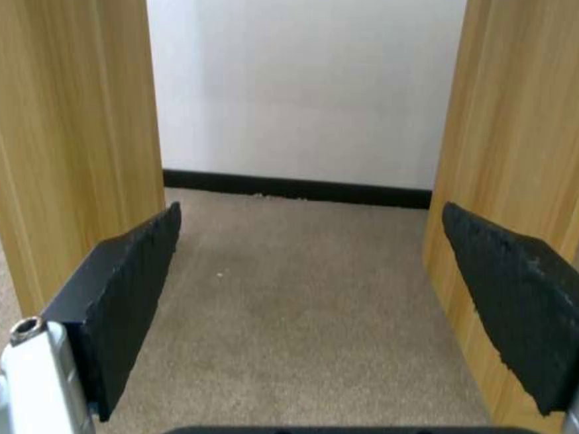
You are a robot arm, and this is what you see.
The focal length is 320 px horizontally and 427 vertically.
Which object, the low wooden shelf near column 532, row 111 or the spot at pixel column 385, row 178, has more distance to the camera? The spot at pixel column 385, row 178
Of the spot at pixel column 281, row 176 and the desk leg near column 62, row 131, which has the smaller depth? The desk leg near column 62, row 131
From this vantage point, how far off is the spot at pixel column 525, row 264, in inches? Around 3.4 inches
Tell me if the spot at pixel column 442, row 29 is beyond 25 inches from the camera. Yes
Work out how far the spot at pixel column 442, row 260 is from the camera's viewpoint. Report lengths in inches. Around 26.8 inches
Is the spot at pixel column 157, row 427 more remote from the camera than the spot at pixel column 193, row 323? No
